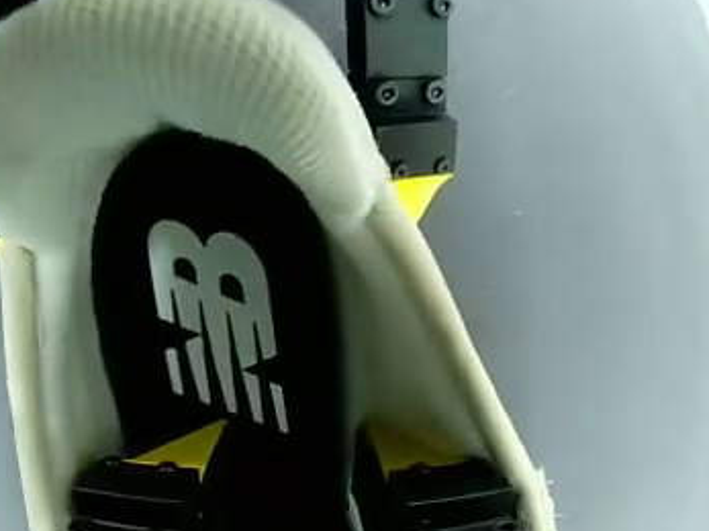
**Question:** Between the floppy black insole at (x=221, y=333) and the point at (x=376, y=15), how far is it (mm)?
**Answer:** 83 mm

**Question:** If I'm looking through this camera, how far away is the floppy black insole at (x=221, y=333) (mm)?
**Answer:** 105 mm

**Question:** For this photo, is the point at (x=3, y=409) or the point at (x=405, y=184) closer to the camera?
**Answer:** the point at (x=405, y=184)

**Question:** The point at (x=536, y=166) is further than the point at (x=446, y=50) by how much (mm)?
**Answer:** 86 mm

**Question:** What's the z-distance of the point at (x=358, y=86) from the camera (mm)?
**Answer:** 87 mm

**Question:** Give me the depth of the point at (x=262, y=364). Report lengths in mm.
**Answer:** 107 mm

